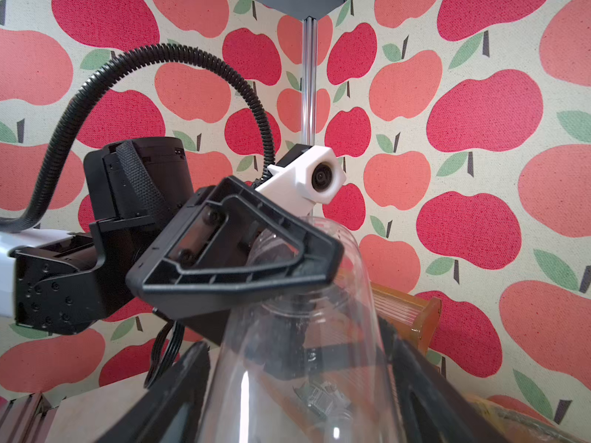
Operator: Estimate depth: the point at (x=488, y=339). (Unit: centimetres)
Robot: Maybe 47.5 cm.
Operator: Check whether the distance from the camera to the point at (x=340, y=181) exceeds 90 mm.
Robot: Yes.
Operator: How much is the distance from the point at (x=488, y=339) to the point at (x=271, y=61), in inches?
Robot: Straight line: 34.1 in.
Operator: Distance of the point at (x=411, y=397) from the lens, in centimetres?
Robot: Its depth is about 8.2 cm.
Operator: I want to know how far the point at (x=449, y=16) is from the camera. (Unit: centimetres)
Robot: Somewhere near 50.2 cm.
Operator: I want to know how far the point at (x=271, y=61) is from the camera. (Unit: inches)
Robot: Around 30.3 in.
